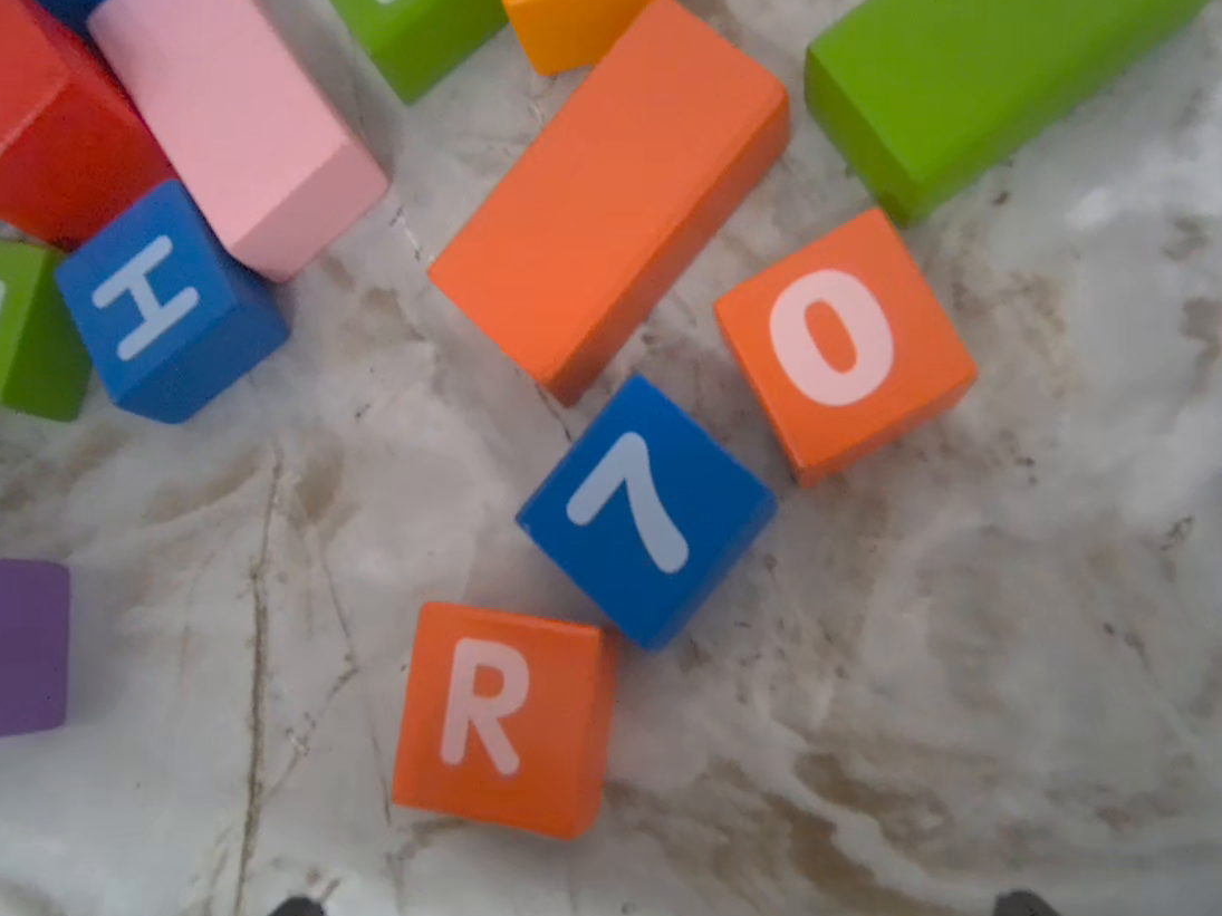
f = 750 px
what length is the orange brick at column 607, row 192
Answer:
About 58 mm.
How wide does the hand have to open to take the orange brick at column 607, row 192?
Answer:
Just about 32 mm.
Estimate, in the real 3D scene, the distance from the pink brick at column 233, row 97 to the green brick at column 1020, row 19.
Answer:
Straight line: 134 mm.
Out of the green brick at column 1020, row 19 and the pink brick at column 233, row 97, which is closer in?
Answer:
The nearer one is the green brick.
